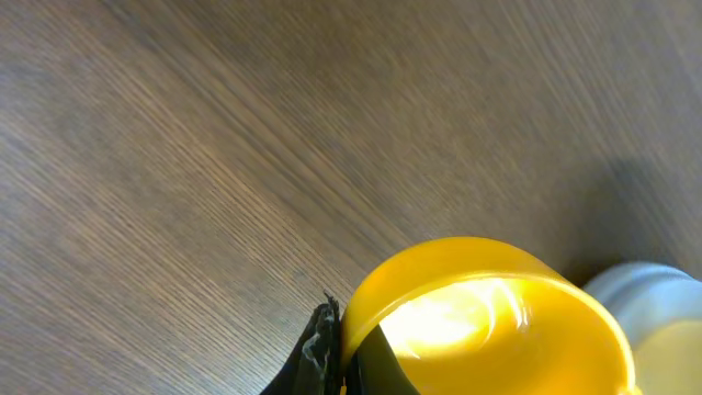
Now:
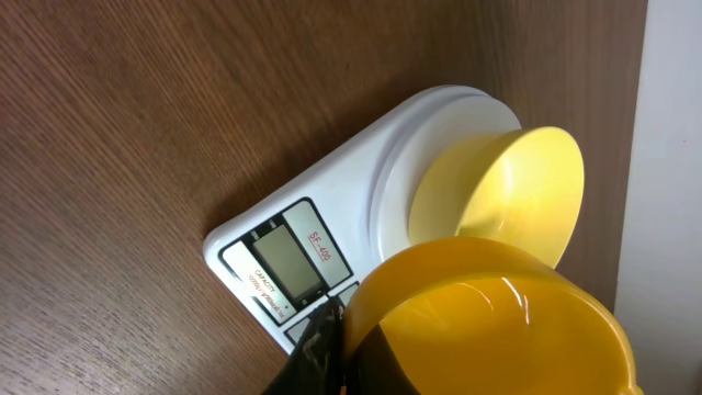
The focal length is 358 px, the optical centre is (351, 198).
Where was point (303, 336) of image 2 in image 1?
on the gripper
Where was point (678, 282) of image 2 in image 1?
out of view
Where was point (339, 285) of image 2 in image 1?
out of view
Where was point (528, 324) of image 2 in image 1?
moved
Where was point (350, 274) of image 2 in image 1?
out of view
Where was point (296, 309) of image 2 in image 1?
out of view
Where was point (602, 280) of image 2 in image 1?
out of view
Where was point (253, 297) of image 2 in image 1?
out of view
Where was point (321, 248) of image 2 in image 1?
out of view
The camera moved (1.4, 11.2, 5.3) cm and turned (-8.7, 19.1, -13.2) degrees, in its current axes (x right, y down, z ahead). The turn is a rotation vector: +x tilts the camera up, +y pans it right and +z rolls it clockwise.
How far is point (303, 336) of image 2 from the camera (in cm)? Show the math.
Same point in image 1: it moves with the camera, so can't triangulate
Depth by eye: about 7.5 cm
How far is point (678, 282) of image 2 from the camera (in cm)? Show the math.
Same point in image 1: out of view, so can't triangulate
Depth by eye: about 53.5 cm
